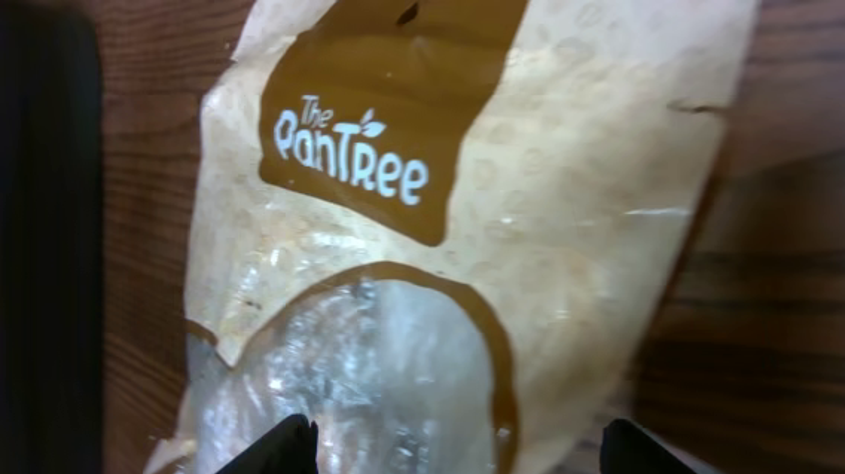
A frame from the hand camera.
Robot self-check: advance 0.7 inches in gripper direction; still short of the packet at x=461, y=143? yep
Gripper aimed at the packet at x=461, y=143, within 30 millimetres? nope
